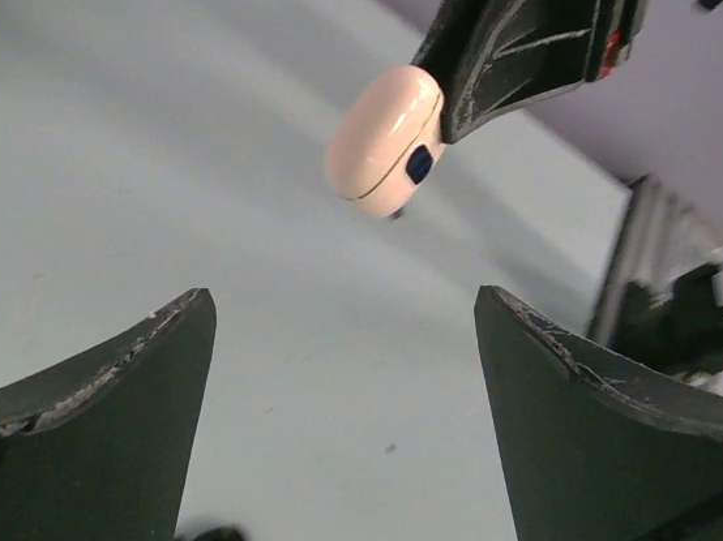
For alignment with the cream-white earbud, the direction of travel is right.
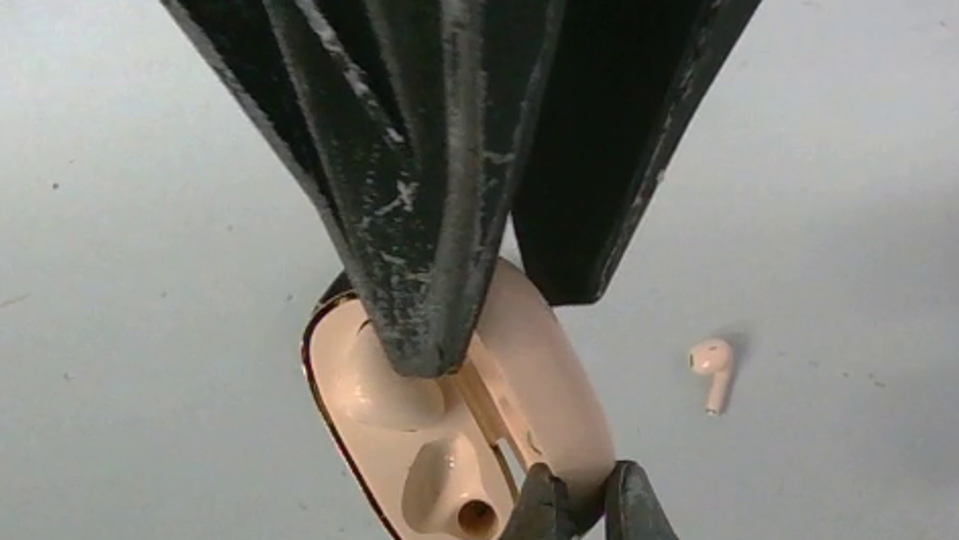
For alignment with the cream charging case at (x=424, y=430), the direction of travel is left.
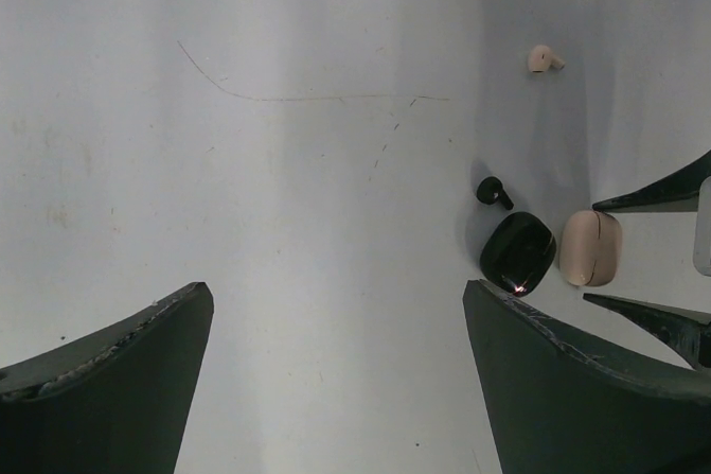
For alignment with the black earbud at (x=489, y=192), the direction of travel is right.
